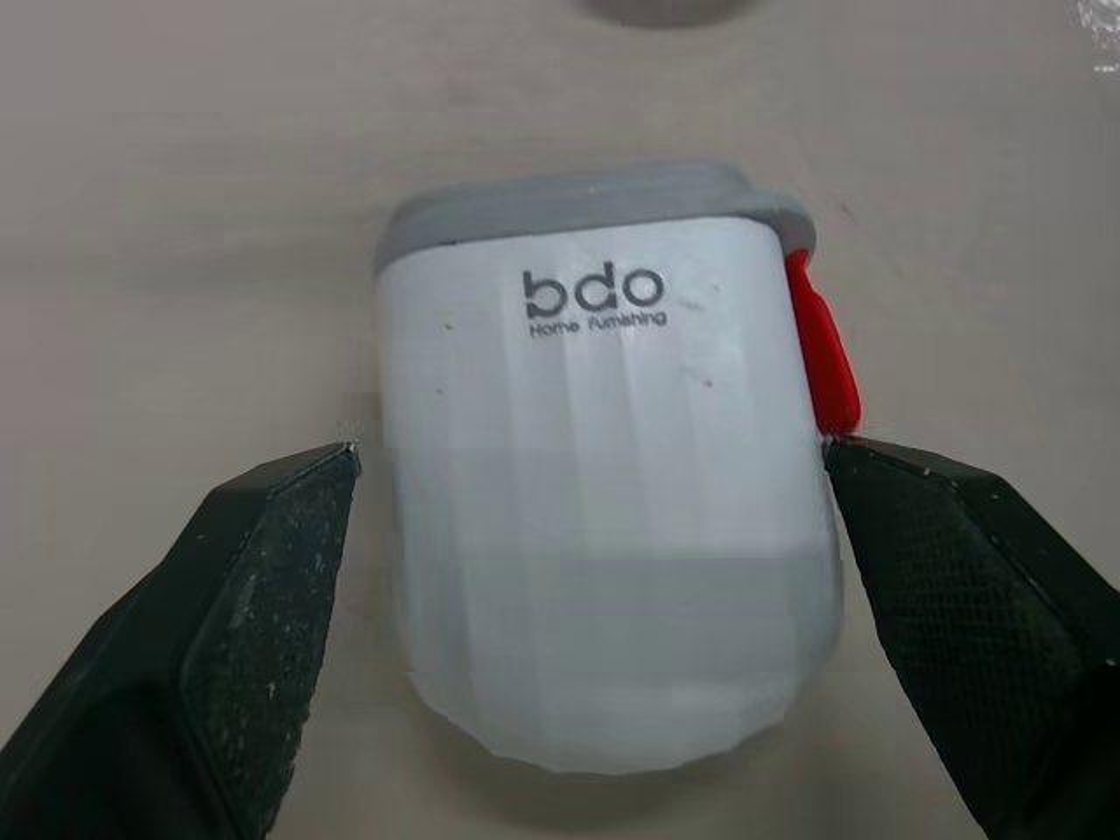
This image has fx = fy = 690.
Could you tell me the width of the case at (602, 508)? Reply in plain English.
Somewhere near 2.3 inches.
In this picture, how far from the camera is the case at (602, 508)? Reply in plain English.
The camera is 3.3 inches from the case at (602, 508).
